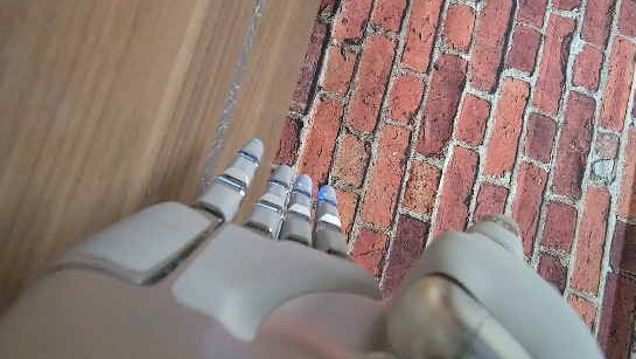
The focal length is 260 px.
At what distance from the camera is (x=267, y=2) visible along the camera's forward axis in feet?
0.830

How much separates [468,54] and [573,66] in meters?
0.210

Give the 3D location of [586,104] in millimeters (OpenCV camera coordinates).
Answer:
(518, -133, 494)

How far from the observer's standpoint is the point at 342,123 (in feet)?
1.613

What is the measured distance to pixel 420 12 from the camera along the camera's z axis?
1.632ft

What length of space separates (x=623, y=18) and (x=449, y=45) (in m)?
0.361

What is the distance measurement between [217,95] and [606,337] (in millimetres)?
734

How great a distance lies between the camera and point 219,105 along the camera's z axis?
0.215 meters

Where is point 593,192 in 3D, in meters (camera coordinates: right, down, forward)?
(0.521, 0.023, 0.483)

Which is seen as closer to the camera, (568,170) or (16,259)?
(16,259)

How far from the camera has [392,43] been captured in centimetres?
49.6

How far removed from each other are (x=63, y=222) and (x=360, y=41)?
50.7 cm

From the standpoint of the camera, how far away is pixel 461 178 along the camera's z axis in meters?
0.479

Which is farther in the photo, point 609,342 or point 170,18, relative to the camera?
point 609,342

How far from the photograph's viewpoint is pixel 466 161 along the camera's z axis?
1.577ft

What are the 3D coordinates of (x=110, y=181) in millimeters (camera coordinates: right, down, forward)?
(-99, 1, 126)

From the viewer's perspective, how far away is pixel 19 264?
9.6cm

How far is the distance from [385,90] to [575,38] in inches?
15.31

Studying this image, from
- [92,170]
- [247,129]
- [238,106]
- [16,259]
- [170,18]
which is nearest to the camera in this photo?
[16,259]

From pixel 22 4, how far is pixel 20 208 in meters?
0.060

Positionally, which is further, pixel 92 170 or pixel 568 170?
pixel 568 170

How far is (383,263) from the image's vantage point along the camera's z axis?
469 mm

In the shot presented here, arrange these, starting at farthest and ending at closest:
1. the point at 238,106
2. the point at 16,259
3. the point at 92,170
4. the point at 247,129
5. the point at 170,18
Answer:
the point at 247,129
the point at 238,106
the point at 170,18
the point at 92,170
the point at 16,259
